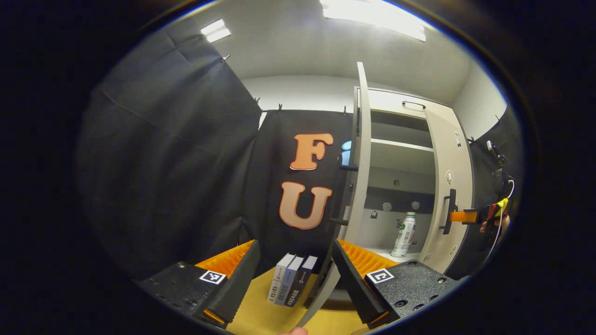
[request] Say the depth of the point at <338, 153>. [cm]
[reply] 90.5
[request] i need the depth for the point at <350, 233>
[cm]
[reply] 15.9
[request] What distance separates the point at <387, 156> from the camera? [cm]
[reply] 52.3
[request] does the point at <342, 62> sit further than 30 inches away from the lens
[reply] yes
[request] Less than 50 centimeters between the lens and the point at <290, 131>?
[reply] no
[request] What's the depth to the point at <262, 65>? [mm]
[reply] 1684
